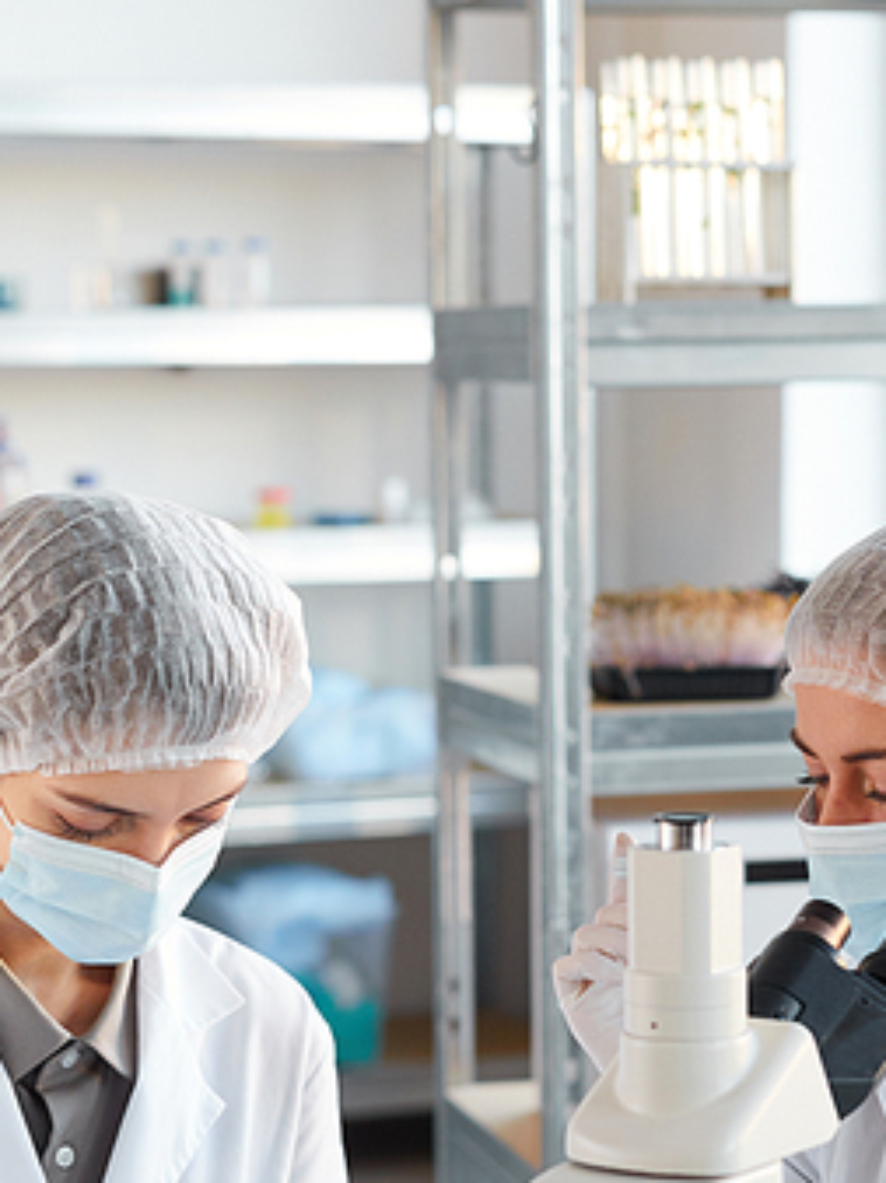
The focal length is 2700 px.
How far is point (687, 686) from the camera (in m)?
3.11
